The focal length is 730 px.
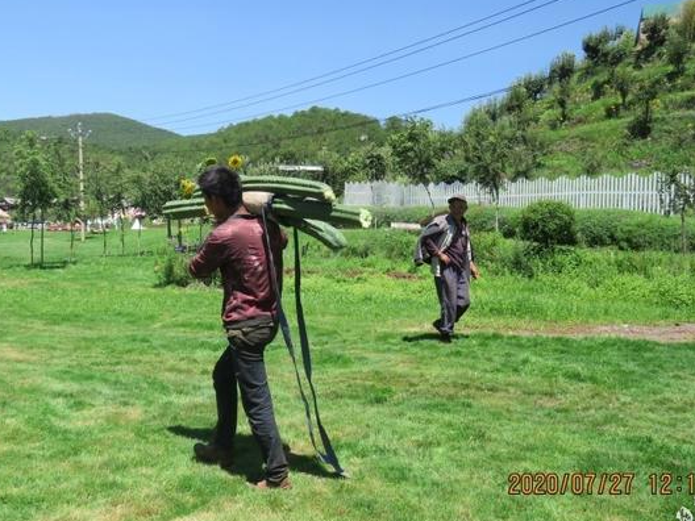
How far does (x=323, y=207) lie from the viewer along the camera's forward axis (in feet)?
14.6

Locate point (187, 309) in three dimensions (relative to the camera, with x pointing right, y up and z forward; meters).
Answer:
(-2.91, -0.90, 13.33)

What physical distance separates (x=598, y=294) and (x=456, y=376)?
764 centimetres

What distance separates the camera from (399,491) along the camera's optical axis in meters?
4.27

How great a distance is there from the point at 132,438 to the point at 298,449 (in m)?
1.19

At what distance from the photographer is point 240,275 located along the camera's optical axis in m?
4.40

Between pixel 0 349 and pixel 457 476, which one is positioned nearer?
pixel 457 476

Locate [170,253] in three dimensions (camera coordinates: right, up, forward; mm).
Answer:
(-4798, 197, 19849)

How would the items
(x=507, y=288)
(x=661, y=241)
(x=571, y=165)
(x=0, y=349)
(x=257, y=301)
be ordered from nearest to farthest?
(x=257, y=301) → (x=0, y=349) → (x=507, y=288) → (x=661, y=241) → (x=571, y=165)

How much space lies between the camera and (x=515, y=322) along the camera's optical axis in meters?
11.2

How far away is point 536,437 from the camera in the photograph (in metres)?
5.23

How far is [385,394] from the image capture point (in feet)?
21.6

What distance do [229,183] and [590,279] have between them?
39.6ft

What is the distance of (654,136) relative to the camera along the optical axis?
1497 inches

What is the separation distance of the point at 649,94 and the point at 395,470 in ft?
135

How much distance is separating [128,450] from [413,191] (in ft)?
115

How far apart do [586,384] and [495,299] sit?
6.06 meters

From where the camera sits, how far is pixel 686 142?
34964 millimetres

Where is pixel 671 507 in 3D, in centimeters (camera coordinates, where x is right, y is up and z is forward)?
(179, -136, 406)

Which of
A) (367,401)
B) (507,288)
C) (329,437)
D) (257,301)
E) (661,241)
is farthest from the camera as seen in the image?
(661,241)

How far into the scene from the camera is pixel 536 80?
195 ft

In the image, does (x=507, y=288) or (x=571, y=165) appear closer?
(x=507, y=288)

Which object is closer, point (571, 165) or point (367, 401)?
point (367, 401)
